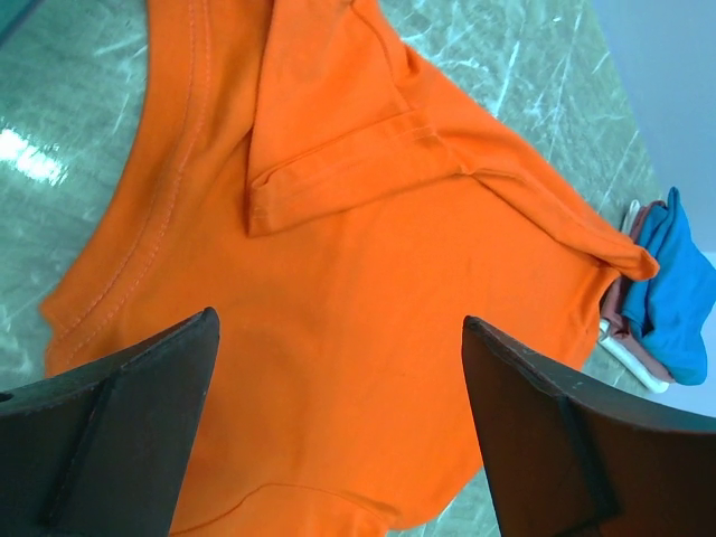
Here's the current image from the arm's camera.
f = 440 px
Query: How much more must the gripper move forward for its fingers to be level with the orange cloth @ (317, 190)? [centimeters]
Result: 12.2 centimeters
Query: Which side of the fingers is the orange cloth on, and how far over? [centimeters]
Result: Left: 1.9 centimeters
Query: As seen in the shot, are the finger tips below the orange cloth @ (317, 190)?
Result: Yes
